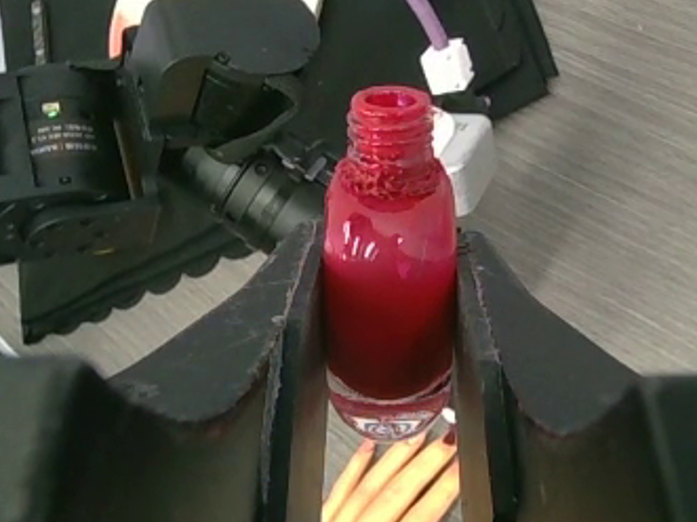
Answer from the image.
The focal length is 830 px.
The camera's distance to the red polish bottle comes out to twelve centimetres.
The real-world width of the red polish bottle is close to two centimetres.
